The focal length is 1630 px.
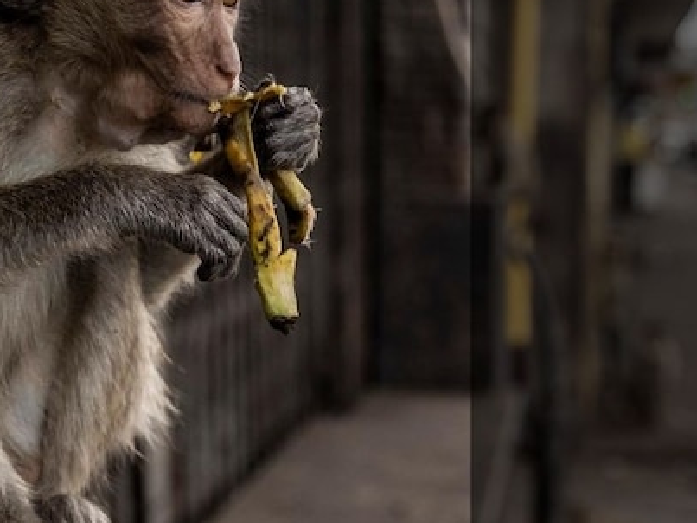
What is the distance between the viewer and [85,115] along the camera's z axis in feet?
6.72

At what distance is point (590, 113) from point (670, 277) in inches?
436

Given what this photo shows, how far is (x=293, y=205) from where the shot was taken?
1.82 m

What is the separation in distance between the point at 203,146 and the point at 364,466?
4218mm

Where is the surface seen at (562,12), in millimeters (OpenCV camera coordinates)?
(1222, -1413, 9292)

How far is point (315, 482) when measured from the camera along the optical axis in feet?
19.6

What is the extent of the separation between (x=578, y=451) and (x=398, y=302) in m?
3.55

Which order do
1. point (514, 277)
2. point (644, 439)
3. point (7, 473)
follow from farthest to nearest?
point (644, 439) > point (514, 277) > point (7, 473)

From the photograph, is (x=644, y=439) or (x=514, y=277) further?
(x=644, y=439)

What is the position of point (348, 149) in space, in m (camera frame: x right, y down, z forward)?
(0.00, -0.51, 7.38)

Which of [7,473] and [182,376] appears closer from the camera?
[7,473]

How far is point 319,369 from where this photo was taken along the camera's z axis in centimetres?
721

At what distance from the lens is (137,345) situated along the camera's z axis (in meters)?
2.31

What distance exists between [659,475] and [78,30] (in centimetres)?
895

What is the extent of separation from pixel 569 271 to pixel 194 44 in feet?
26.5

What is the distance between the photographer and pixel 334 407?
7.29m

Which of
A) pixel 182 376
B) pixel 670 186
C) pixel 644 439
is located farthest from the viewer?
pixel 670 186

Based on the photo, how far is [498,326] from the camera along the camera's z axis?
8.15 metres

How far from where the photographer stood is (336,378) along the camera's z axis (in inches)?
286

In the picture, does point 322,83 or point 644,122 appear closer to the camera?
point 322,83

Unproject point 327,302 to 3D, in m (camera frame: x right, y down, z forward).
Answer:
(-0.09, 0.18, 7.26)

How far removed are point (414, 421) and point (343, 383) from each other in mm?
394

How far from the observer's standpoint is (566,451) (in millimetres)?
7297
